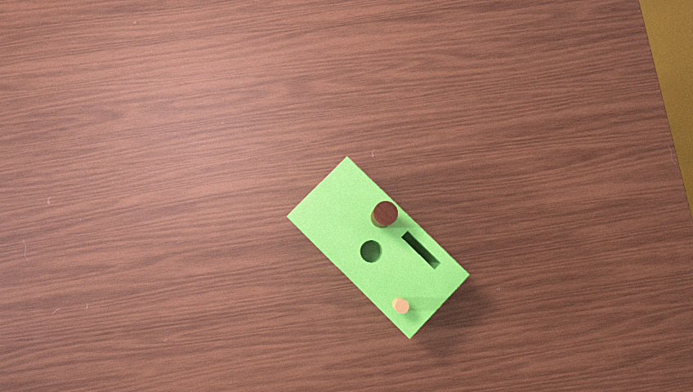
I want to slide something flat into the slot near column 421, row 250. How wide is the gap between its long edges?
0.6 cm.
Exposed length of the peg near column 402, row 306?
1.5 cm.
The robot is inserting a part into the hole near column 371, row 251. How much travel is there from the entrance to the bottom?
1.8 cm.
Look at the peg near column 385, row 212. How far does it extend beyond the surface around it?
2.8 cm.
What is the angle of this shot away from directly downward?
7°.
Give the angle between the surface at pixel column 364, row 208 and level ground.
0°.
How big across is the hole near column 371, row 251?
1.4 cm.
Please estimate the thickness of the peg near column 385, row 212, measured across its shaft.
1.4 cm.
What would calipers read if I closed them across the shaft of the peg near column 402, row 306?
0.8 cm.
